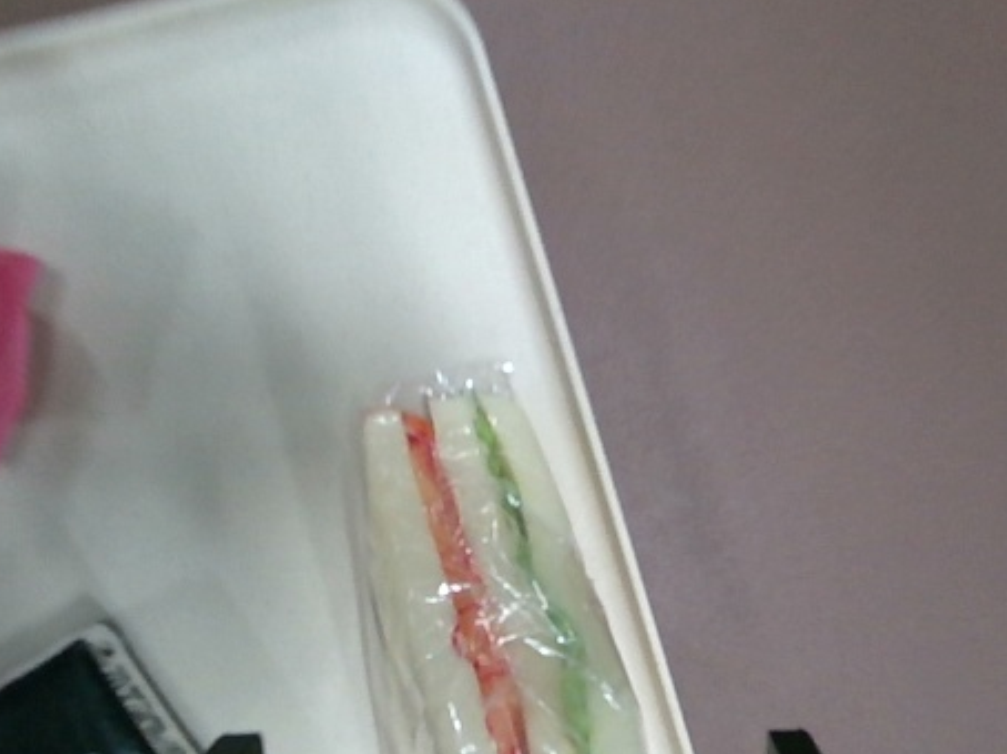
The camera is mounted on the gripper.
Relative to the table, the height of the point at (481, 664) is 0.03 m.
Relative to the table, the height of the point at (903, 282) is 0.00 m.
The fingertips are 0.11 m off the table.
